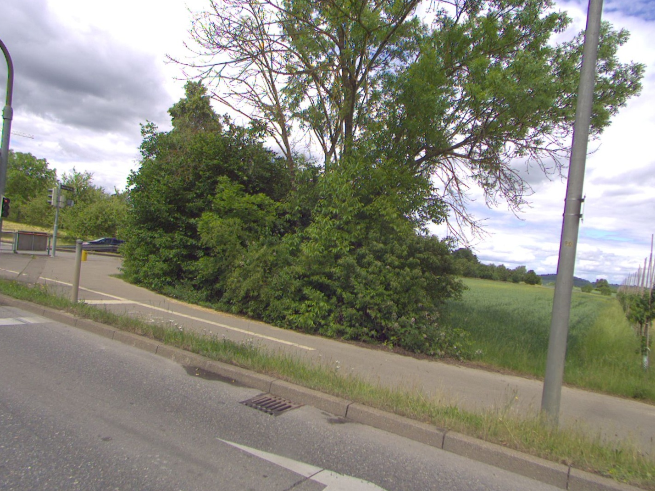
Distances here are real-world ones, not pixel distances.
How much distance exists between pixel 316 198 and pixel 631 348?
10.5m

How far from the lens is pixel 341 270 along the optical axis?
11545mm

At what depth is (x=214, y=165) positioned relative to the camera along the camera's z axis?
14571 millimetres

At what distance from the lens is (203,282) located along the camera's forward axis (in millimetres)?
13860

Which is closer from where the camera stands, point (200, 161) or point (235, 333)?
point (235, 333)

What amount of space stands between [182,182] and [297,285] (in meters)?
5.92

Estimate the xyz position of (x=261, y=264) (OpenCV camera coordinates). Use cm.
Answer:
(-176, 50, 1203)

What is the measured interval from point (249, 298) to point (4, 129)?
7122mm

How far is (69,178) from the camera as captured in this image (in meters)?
52.3

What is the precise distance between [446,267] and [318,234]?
3539mm

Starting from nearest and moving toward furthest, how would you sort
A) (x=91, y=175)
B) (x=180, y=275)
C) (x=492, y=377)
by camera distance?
(x=492, y=377)
(x=180, y=275)
(x=91, y=175)

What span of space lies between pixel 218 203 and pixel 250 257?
7.78 ft

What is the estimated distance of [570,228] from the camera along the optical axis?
4951 millimetres

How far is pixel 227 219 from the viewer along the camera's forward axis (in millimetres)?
13016

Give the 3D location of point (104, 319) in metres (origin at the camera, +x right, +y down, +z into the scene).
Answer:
(-3.56, 1.14, 7.17)

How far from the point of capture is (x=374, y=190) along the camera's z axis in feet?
47.6

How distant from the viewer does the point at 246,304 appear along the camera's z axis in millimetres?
12754

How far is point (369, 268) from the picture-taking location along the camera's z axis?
11.7 meters

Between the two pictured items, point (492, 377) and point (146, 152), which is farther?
point (146, 152)

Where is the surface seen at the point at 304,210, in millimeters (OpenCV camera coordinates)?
(-757, -1105, 14816)

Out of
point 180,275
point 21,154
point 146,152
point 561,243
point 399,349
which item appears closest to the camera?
point 561,243

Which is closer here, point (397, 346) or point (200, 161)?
point (397, 346)

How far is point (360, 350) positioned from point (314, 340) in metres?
1.07
